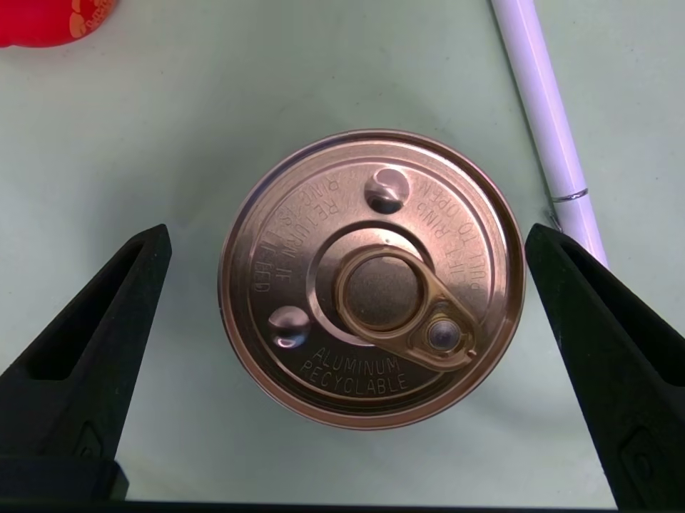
Side to side, the width of the short tin can is about 0.071 m.
The short tin can sits 0.103 m from the camera.
